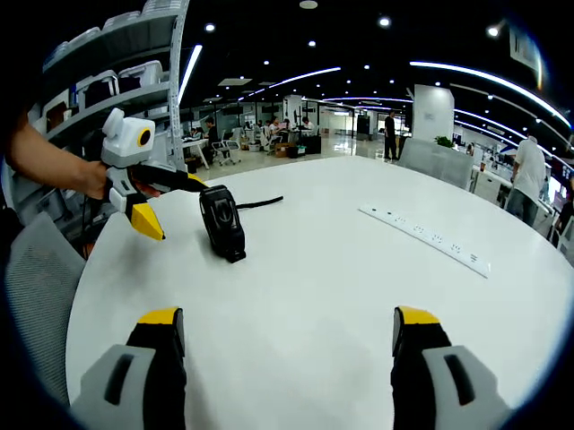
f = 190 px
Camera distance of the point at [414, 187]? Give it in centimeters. 51.5 cm.
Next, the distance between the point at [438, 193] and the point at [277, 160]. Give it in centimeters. 424.1 cm.
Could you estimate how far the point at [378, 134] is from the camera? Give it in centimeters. 533.7 cm.
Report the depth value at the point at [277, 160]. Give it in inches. 173.7 in.
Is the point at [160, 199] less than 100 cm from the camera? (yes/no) Yes.
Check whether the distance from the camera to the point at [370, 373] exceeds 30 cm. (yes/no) No.
